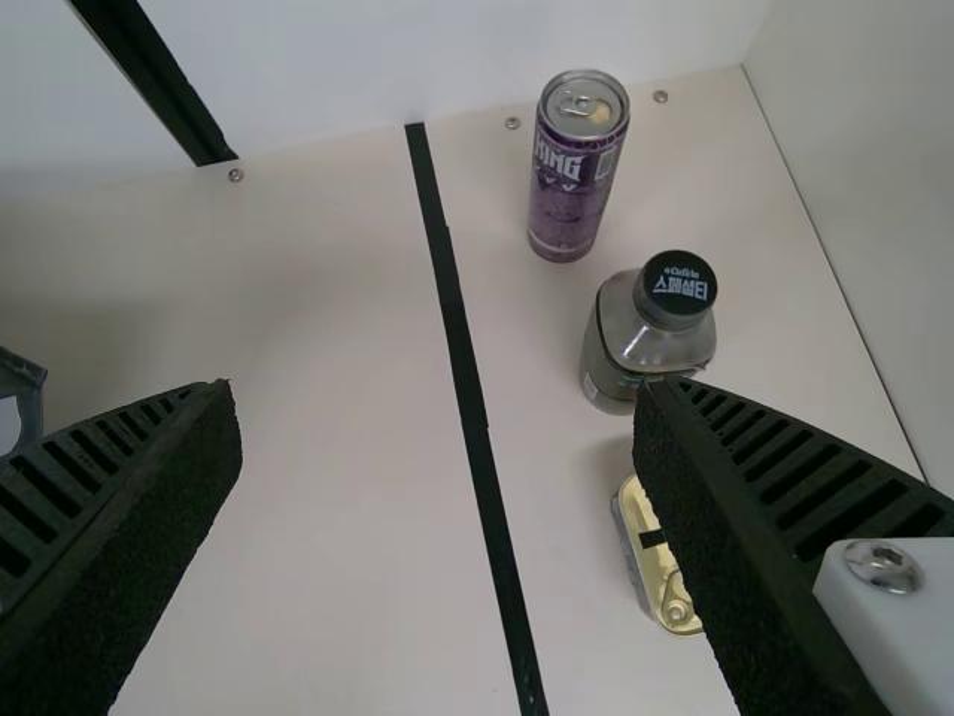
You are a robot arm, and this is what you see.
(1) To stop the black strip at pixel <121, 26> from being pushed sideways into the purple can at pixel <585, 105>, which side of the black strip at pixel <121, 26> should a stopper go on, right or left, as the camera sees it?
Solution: Right
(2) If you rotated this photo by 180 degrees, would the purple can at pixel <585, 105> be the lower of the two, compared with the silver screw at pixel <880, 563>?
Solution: Yes
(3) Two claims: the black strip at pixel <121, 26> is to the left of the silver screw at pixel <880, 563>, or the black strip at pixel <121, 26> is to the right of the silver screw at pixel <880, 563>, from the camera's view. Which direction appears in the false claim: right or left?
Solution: Right
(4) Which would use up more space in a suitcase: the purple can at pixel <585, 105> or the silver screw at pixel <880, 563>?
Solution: The purple can
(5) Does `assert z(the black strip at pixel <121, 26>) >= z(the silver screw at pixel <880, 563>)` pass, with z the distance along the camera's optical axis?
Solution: Yes
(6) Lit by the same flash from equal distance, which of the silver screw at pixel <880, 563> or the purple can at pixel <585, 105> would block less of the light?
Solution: The silver screw
